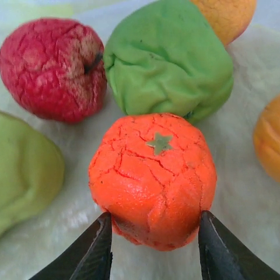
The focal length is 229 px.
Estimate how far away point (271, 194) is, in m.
0.127
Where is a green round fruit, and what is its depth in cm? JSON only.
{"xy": [167, 58], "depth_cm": 11.1}
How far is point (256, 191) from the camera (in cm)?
12.9
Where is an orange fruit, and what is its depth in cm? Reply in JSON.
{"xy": [152, 175], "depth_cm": 9.0}
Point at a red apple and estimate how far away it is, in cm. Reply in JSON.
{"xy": [49, 67], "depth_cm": 12.3}
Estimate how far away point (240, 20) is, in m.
0.142
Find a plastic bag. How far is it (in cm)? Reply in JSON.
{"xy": [243, 198], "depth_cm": 12.8}
